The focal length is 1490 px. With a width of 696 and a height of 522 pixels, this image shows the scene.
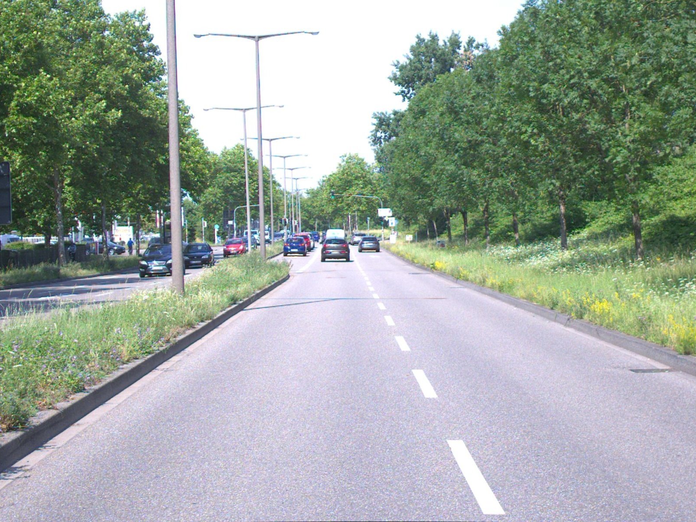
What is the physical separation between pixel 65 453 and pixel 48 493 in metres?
1.62

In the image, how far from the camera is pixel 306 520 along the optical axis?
7955 millimetres

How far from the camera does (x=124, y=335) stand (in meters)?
18.3

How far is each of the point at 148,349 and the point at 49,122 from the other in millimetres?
38980

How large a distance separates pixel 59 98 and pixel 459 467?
4689 centimetres

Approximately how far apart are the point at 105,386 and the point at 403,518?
20.0ft

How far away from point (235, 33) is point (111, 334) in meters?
46.6

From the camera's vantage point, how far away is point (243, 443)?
11096mm

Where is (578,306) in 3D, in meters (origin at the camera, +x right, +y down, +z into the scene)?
(4.20, 0.83, 27.16)

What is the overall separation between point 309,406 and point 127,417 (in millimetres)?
1721

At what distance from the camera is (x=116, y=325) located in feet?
60.0

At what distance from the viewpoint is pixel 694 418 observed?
1251 cm

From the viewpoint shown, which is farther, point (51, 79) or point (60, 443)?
point (51, 79)

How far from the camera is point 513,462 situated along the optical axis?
10.2m

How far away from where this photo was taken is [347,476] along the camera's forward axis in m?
9.52

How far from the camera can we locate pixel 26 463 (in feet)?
32.6

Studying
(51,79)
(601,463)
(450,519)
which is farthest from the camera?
(51,79)

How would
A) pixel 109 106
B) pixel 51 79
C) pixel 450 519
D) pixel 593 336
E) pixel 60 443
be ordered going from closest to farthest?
pixel 450 519 < pixel 60 443 < pixel 593 336 < pixel 51 79 < pixel 109 106

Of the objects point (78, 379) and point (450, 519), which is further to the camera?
point (78, 379)

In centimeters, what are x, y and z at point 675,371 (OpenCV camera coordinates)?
(375, 126, 1705)

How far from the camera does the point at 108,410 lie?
42.7ft

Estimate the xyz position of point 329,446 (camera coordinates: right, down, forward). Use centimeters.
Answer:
(-13, 134, 1083)

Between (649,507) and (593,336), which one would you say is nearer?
(649,507)
